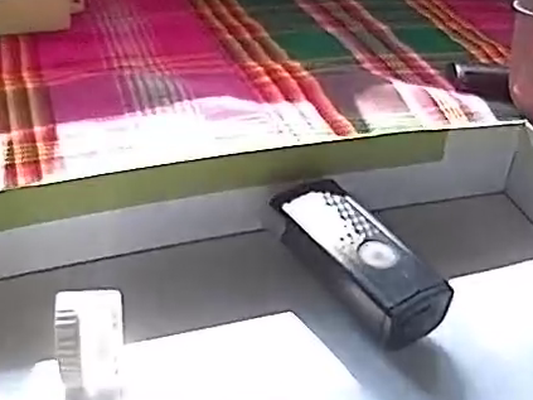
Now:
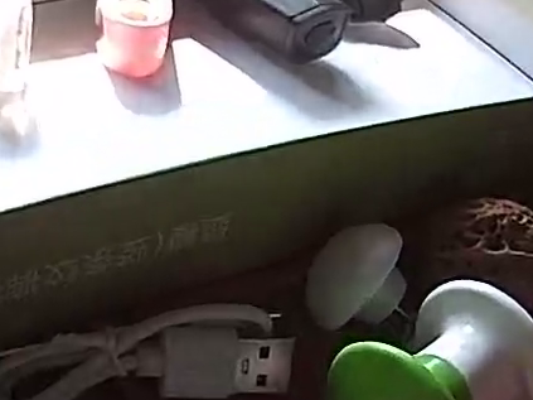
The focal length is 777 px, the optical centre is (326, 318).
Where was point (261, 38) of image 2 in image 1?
[361, 315]
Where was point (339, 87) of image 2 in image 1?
[436, 376]
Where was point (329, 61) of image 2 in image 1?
[429, 340]
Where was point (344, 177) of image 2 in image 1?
out of view
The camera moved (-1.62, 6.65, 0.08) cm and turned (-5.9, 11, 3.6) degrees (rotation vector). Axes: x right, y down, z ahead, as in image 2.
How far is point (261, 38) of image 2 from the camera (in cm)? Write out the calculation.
Same point in image 1: (361, 315)
Lens distortion: too large to triangulate
Estimated depth: about 24.2 cm
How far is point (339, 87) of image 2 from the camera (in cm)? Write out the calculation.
Same point in image 1: (436, 376)
Lens distortion: too large to triangulate
Estimated depth: about 24.2 cm
